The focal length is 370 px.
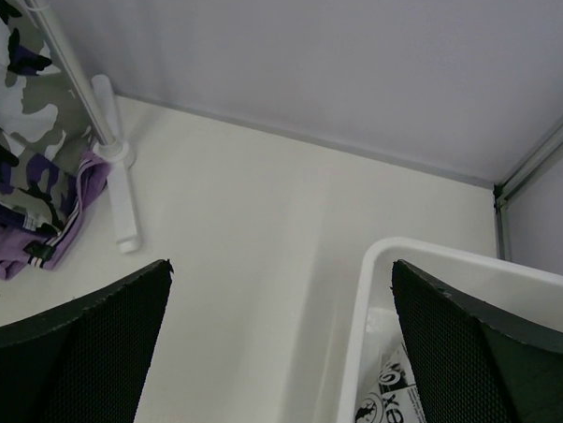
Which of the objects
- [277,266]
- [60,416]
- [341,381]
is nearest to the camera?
[60,416]

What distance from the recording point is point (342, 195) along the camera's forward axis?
0.600m

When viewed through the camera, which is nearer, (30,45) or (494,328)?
(494,328)

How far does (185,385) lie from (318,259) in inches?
9.40

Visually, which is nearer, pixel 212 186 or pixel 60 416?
pixel 60 416

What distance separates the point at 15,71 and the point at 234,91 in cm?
31.0

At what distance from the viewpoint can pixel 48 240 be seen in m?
0.498

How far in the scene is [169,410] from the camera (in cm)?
41.7

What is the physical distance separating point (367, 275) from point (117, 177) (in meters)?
0.413

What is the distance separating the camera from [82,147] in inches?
22.70

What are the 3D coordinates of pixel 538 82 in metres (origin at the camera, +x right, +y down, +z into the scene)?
(0.354, -0.177, 0.494)

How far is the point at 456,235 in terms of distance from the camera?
575 millimetres

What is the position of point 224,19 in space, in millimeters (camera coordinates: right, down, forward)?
(-82, -280, 535)

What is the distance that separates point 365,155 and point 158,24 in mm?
401

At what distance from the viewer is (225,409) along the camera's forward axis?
1.382ft

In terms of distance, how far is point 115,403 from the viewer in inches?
3.99

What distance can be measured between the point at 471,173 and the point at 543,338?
66.3cm

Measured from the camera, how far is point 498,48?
47.1 centimetres

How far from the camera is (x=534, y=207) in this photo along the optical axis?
581 mm

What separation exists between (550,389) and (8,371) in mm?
92

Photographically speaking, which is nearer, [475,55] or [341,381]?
[341,381]

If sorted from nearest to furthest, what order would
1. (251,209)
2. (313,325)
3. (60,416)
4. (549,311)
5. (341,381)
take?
(60,416) → (341,381) → (549,311) → (313,325) → (251,209)

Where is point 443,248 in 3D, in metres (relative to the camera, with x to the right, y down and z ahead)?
(0.164, 0.037, 0.365)
